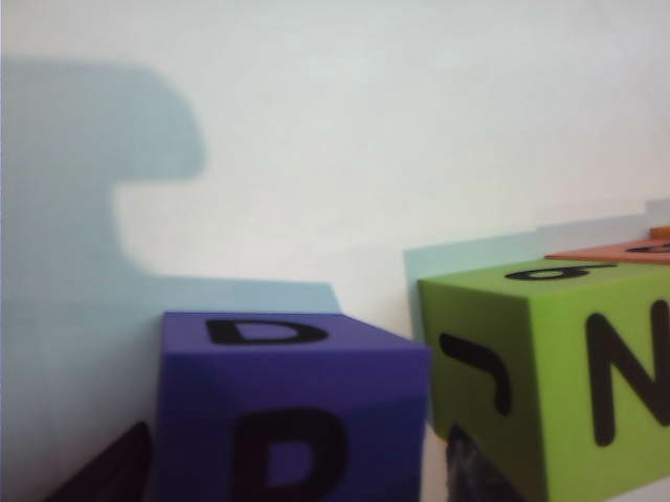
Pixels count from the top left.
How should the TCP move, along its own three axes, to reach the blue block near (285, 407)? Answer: 0.1 cm to the left / 1.4 cm up / 0.4 cm back
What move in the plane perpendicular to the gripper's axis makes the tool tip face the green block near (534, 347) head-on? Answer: 5.0 cm to the right / 1.1 cm up
